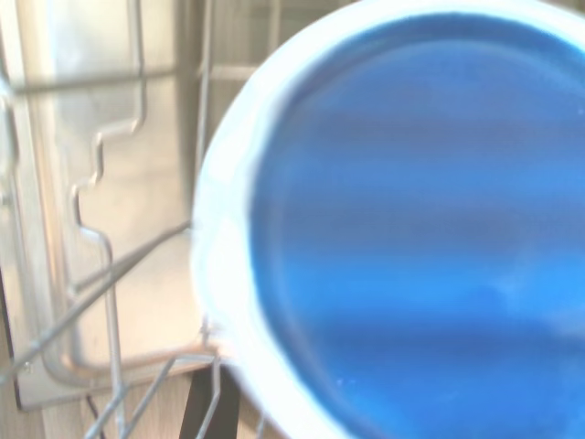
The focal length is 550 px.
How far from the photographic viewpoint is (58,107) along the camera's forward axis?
0.342 m

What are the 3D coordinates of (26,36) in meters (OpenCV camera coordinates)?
(-0.163, -0.111, 0.329)

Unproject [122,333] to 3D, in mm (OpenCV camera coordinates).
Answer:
(-129, 81, 401)

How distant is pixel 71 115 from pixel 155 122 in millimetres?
50

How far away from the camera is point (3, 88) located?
338 millimetres

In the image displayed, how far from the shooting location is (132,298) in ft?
1.290

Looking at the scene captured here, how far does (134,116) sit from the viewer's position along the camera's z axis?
0.351m

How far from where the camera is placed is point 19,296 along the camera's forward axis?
0.387 m

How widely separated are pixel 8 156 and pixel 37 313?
4.41 inches

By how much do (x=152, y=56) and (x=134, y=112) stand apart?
0.037 metres

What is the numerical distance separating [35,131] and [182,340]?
17.6 cm

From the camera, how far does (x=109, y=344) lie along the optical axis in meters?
0.402

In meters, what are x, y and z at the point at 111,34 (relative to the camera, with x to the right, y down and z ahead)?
(-0.113, -0.113, 0.331)

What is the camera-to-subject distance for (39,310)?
389 mm

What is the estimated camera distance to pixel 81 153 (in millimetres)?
353

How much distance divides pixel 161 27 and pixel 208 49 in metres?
0.030

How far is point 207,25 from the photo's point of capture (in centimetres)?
33.6

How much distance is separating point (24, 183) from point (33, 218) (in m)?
0.024
